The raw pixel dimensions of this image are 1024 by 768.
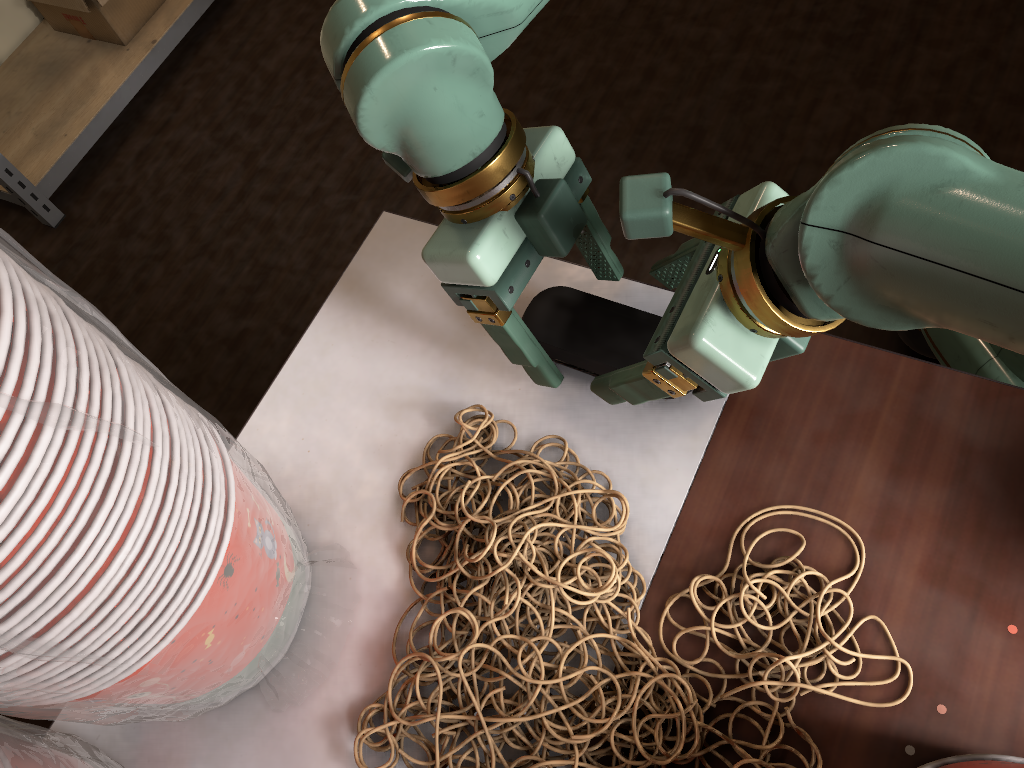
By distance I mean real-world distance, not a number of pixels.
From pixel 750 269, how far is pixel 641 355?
0.542ft

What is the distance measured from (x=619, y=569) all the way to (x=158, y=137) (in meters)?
1.82

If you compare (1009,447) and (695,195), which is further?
(1009,447)

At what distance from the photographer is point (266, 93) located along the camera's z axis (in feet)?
6.34

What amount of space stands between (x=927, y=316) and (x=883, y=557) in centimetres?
21.4

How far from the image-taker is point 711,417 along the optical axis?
0.56 m

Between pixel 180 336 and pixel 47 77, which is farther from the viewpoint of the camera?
pixel 47 77

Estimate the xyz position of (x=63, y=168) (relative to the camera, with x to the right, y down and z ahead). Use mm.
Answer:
(-987, -474, 1833)

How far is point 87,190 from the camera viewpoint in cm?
190.0

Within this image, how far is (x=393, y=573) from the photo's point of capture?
1.812ft

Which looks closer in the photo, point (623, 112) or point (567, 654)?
point (567, 654)

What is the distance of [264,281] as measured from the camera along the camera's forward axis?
166.2 cm

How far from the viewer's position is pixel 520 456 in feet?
1.83

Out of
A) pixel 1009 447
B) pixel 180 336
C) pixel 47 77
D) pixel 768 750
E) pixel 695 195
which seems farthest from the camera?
pixel 47 77

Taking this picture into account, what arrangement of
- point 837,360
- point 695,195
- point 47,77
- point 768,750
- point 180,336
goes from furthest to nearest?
1. point 47,77
2. point 180,336
3. point 837,360
4. point 768,750
5. point 695,195

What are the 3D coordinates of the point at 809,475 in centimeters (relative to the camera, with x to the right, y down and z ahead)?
(18.8, 5.8, 52.7)

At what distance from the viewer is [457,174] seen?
460 millimetres

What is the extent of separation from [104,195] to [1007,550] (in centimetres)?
191.8

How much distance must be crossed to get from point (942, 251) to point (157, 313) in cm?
162.6

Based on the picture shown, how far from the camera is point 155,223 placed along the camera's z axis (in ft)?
5.92

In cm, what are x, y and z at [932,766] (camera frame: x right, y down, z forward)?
(22.1, 20.1, 43.7)

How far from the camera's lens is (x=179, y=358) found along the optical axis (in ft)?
5.29

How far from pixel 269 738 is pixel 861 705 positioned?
1.153ft
